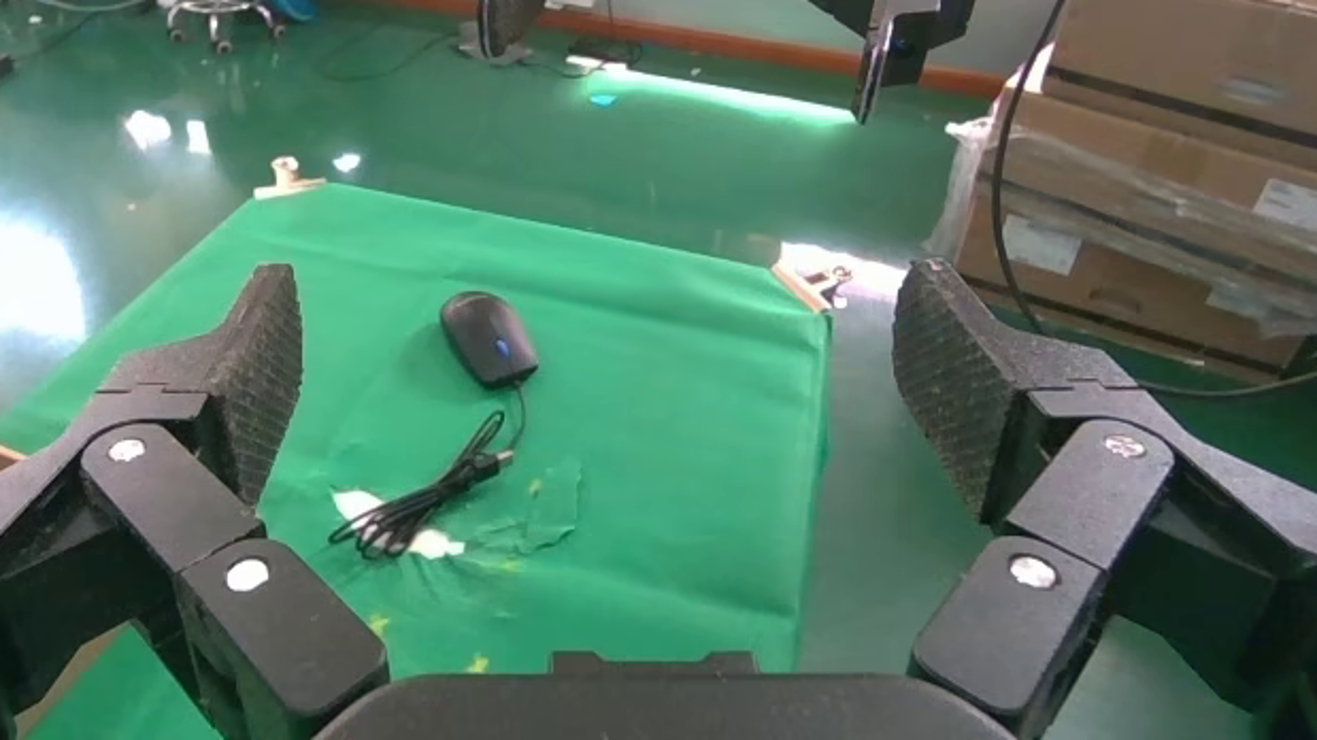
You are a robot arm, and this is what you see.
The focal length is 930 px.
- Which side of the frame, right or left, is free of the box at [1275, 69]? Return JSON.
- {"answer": "left"}
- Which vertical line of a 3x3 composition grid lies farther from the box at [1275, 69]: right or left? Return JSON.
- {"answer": "left"}
